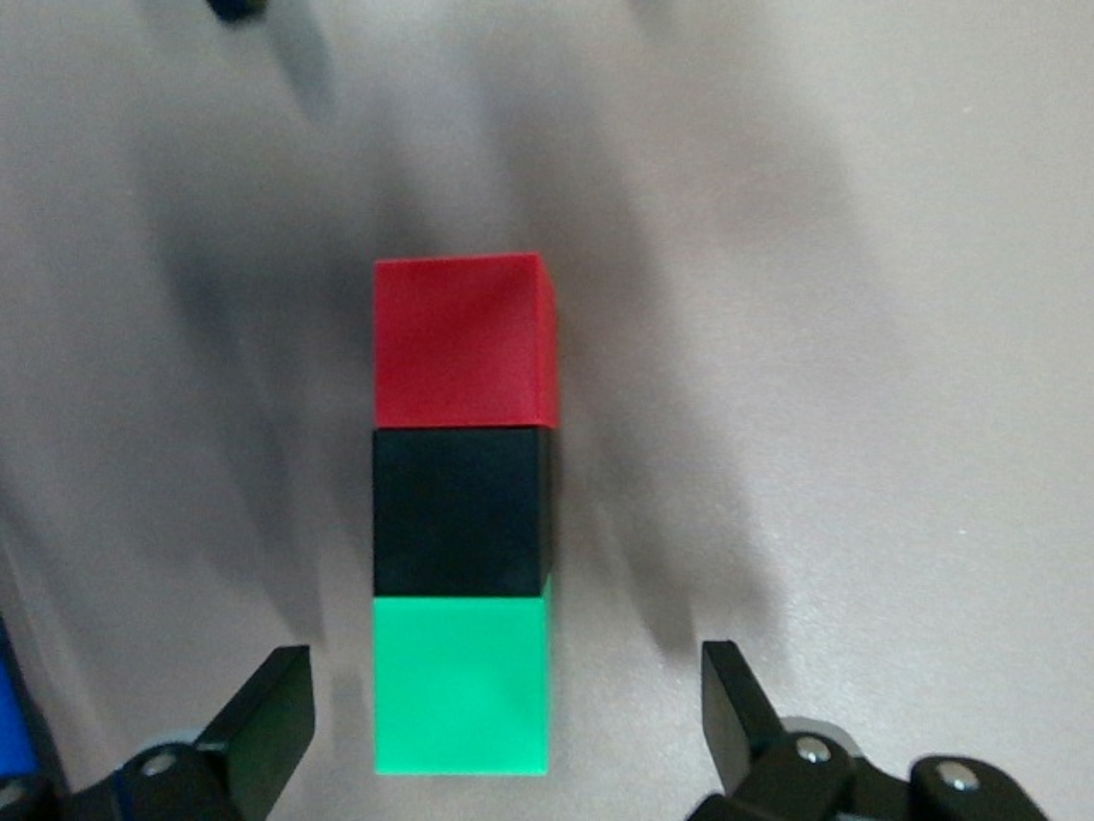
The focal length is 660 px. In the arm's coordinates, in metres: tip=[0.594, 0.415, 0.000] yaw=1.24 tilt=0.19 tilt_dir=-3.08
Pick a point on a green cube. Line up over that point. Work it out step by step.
Green cube: pixel (460, 681)
Spot straight below the gripper: (507, 654)
Gap right in the picture ≈ -0.004 m
Gap up in the picture ≈ 0.006 m (as if seen from straight overhead; perspective puts the point's pixel below the landing spot)
Picture right, in the arm's axes = (cos(yaw), sin(yaw)) = (cos(1.24), sin(1.24)) = (0.325, 0.946)
Picture up, in the arm's axes = (-sin(yaw), cos(yaw)) = (-0.946, 0.325)
Move = gap right × picture right + gap up × picture up = -0.004 × (0.325, 0.946) + 0.006 × (-0.946, 0.325) = (-0.007, -0.002) m
Target = tip + move = (0.594, 0.415) + (-0.007, -0.002) = (0.587, 0.413) m
Length of the move = √((-0.007)² + (-0.002)²) = 0.007 m
Lined up already (within 0.02 m)? 0.007 < 0.02, so yes
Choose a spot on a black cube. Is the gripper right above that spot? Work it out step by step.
Black cube: pixel (460, 510)
Spot straight below the gripper: (507, 654)
Gap right in the picture ≈ -0.005 m
Gap up in the picture ≈ 0.039 m
Picture right, in the arm's axes = (cos(yaw), sin(yaw)) = (cos(1.24), sin(1.24)) = (0.325, 0.946)
Picture up, in the arm's axes = (-sin(yaw), cos(yaw)) = (-0.946, 0.325)
Move = gap right × picture right + gap up × picture up = -0.005 × (0.325, 0.946) + 0.039 × (-0.946, 0.325) = (-0.039, 0.008) m
Target = tip + move = (0.594, 0.415) + (-0.039, 0.008) = (0.555, 0.423) m
Length of the move = √((-0.039)² + 0.008²) = 0.040 m
Lined up (within 0.02 m)? 0.040 ≥ 0.02, so no
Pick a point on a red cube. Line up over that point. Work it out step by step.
Red cube: pixel (464, 339)
Spot straight below the gripper: (507, 654)
Gap right in the picture ≈ -0.003 m
Gap up in the picture ≈ 0.072 m
Picture right, in the arm's axes = (cos(yaw), sin(yaw)) = (cos(1.24), sin(1.24)) = (0.325, 0.946)
Picture up, in the arm's axes = (-sin(yaw), cos(yaw)) = (-0.946, 0.325)
Move = gap right × picture right + gap up × picture up = -0.003 × (0.325, 0.946) + 0.072 × (-0.946, 0.325) = (-0.069, 0.021) m
Target = tip + move = (0.594, 0.415) + (-0.069, 0.021) = (0.525, 0.436) m
Length of the move = √((-0.069)² + 0.021²) = 0.072 m
Lined up already (within 0.02 m)? 0.072 ≥ 0.02, so no
